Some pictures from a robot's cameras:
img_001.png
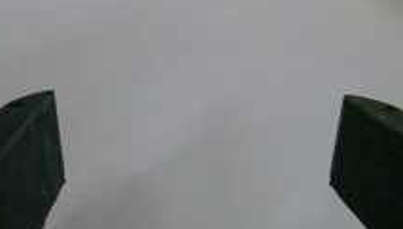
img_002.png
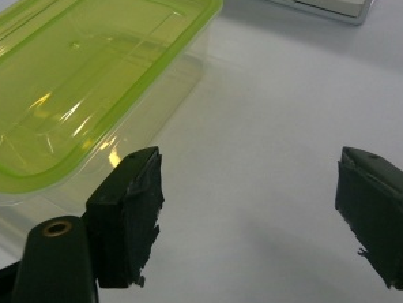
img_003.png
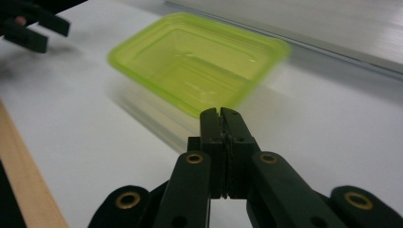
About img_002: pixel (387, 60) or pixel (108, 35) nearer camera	pixel (387, 60)
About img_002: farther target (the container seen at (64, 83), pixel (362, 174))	container seen at (64, 83)
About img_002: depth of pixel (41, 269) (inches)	2.3
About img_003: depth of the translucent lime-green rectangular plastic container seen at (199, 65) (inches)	10.4
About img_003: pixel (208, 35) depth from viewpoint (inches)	9.4
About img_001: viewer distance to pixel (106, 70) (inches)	6.5
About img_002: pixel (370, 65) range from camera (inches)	7.8
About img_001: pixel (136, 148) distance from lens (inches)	5.9
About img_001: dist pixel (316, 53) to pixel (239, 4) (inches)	1.8
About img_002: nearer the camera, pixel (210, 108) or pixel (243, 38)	pixel (210, 108)
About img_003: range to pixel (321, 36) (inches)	9.8
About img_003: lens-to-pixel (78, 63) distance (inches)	11.7
